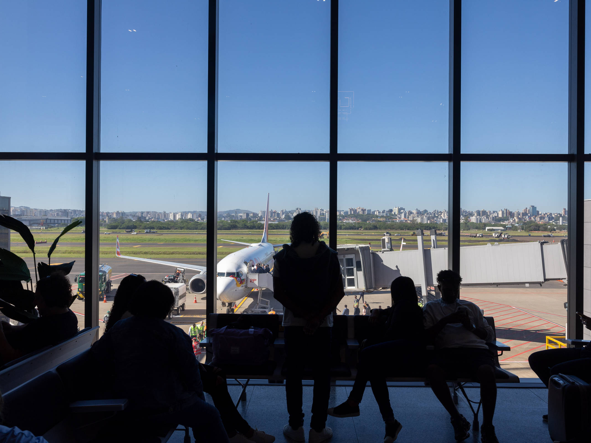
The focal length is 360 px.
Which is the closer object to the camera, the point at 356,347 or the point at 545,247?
the point at 356,347

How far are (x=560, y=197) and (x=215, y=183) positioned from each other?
3.67 metres

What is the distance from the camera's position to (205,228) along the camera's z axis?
3.80 m

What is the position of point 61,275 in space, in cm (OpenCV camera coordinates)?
(-163, 38, 257)

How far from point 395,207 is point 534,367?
6.25ft

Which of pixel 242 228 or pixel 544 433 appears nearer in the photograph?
pixel 544 433

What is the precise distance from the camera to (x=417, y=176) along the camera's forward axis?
3901mm

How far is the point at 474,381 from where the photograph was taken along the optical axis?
2568 mm

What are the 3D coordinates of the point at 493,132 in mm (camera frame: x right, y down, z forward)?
(2085, -940, 3790)

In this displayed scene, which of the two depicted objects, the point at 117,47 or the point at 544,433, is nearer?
the point at 544,433

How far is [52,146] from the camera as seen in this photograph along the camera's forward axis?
12.5ft

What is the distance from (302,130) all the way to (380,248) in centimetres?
164

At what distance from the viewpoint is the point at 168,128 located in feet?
12.6

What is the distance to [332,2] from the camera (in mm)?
3750

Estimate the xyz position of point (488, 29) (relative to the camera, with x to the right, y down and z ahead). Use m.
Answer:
(2.05, -2.04, 3.82)

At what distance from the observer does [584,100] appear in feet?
12.3

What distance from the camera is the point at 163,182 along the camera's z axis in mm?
3933

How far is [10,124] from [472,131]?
485cm

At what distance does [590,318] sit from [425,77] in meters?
2.67

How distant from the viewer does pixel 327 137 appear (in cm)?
379

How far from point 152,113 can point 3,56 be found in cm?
169
